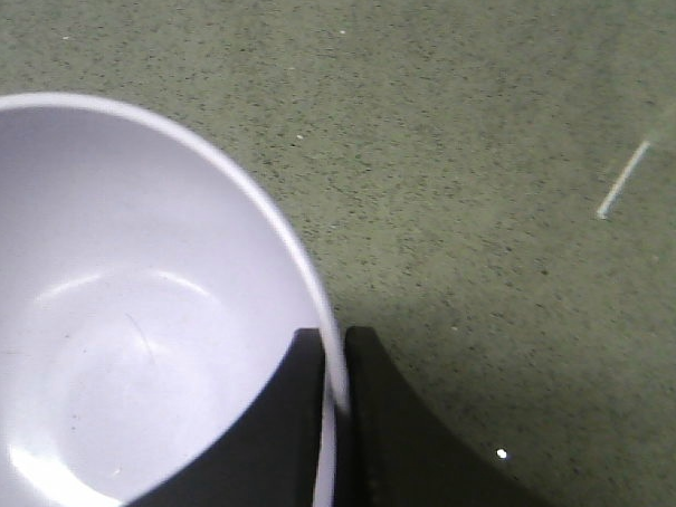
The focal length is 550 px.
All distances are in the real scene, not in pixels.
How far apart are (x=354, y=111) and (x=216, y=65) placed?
12.9 cm

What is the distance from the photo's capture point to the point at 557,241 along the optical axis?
0.38 metres

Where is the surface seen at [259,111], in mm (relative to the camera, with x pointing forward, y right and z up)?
(437, -62, 114)

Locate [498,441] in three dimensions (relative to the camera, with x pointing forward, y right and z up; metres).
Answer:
(0.323, 0.092, -0.107)

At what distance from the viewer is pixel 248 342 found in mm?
152

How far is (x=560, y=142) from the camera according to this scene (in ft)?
1.37

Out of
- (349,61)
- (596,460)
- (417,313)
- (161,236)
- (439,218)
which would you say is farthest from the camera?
(349,61)

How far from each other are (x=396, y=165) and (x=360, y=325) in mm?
128

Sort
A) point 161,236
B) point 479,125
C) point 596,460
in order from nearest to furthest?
point 161,236
point 596,460
point 479,125

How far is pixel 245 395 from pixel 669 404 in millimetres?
284

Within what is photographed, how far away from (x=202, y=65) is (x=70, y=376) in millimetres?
366

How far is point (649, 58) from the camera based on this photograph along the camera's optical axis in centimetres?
45.0

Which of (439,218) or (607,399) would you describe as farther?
(439,218)

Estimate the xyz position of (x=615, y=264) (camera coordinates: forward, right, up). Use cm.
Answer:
(36.9, 18.3, -0.7)

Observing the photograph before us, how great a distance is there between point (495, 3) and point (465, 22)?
1.46 inches

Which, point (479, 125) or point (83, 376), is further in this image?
point (479, 125)

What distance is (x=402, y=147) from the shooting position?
0.42 m

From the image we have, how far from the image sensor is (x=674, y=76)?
1.444 feet

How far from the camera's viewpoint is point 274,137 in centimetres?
42.4

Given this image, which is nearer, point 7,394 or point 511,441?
point 7,394

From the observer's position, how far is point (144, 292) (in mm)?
159

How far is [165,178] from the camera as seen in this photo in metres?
0.14

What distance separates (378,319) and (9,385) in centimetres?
23.3
